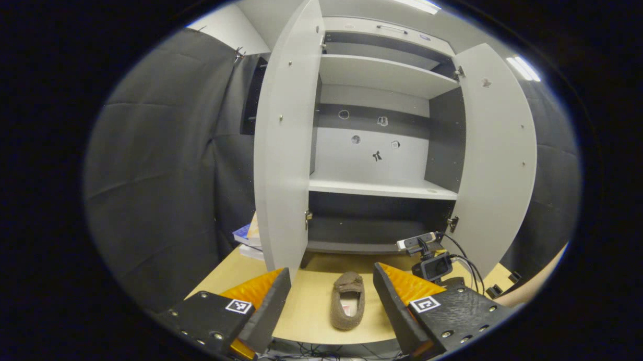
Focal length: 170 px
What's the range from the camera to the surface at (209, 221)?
33 in
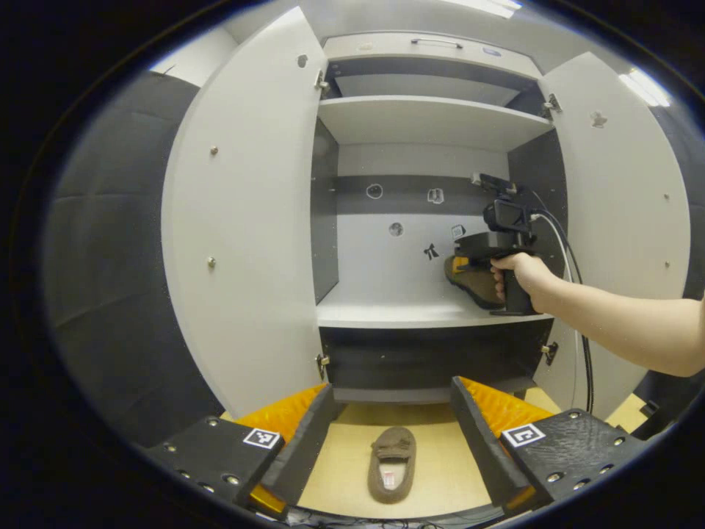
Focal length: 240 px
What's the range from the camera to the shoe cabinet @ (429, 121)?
16 in
